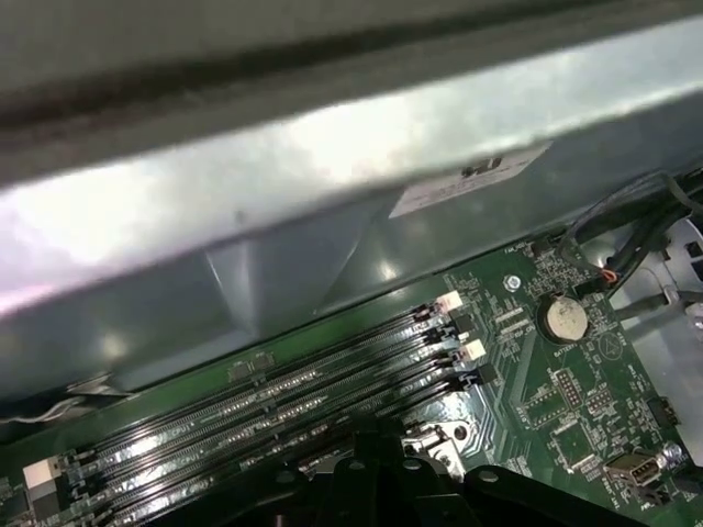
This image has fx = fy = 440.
(1) Let me know the depth of the spot at pixel (x=380, y=416).
Solution: Somewhere near 6.7 inches.
(2) which of the spot at pixel (x=701, y=377) and the spot at pixel (x=427, y=345) does the camera see from farther away
Solution: the spot at pixel (x=701, y=377)
(3) Tell me the distance from the viewpoint to the spot at pixel (x=21, y=402).
Solution: Approximately 4.8 inches.
(4) Estimate the depth separation of the spot at pixel (x=676, y=453) relative to the spot at pixel (x=93, y=477).
Solution: The spot at pixel (x=676, y=453) is 1.9 inches farther back.
(5) distance from the spot at pixel (x=21, y=402) to the spot at pixel (x=489, y=479)?
Solution: They're about 5.0 inches apart.
(6) Tell me the distance from the viewpoint to the spot at pixel (x=489, y=479).
Solution: Maybe 4.1 inches.
(7) Tell me how far it is between the spot at pixel (x=93, y=477) and the spot at pixel (x=676, y=453).
Solution: I get 9.2 inches.
